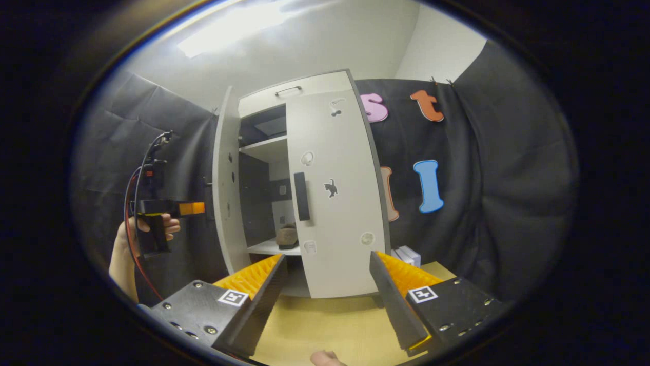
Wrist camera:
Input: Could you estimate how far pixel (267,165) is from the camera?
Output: approx. 842 mm
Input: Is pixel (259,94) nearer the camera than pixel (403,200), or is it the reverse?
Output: pixel (259,94)
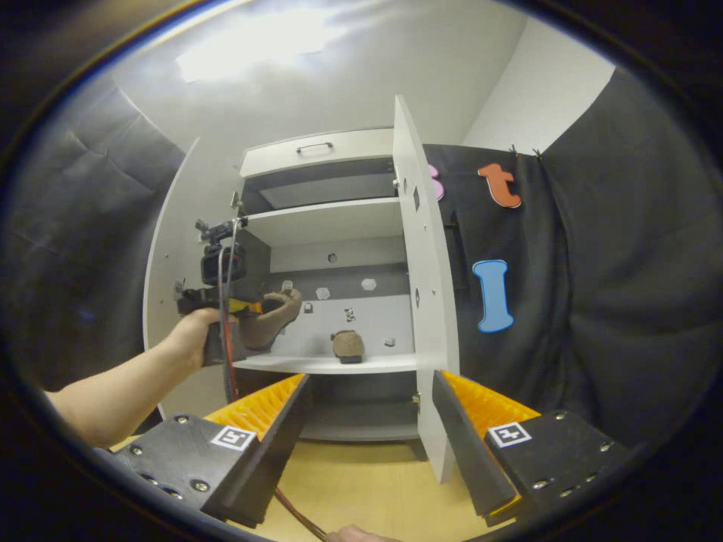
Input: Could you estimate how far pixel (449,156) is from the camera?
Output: approx. 1001 mm
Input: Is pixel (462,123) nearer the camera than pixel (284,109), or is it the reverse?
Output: pixel (284,109)
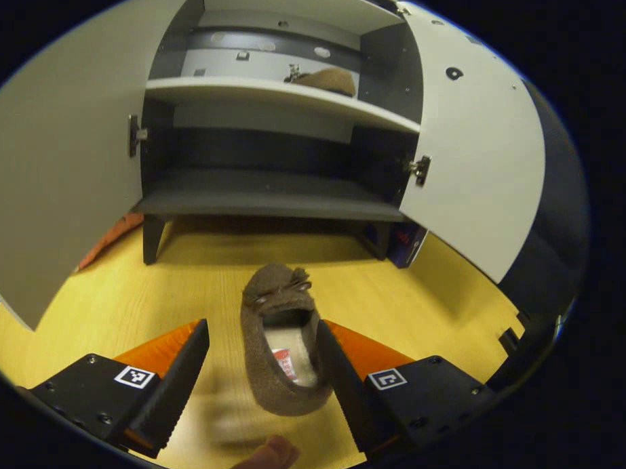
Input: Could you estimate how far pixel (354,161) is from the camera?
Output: approx. 521 mm
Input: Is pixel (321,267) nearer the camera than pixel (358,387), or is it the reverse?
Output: pixel (358,387)
